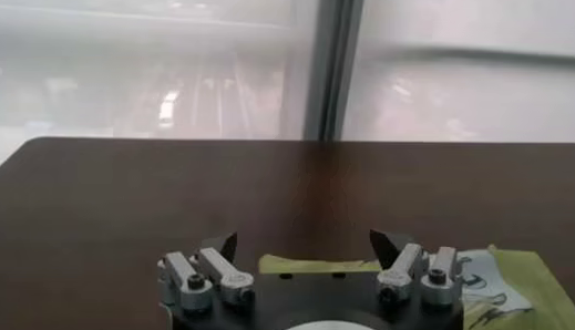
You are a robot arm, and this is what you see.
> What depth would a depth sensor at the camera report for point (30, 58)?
0.647 m
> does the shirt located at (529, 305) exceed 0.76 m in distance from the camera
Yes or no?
no
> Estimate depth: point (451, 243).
0.445 m
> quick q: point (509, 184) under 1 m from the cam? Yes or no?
yes
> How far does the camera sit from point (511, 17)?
0.760 m
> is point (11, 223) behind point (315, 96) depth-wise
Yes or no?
no
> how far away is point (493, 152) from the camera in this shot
0.666 m
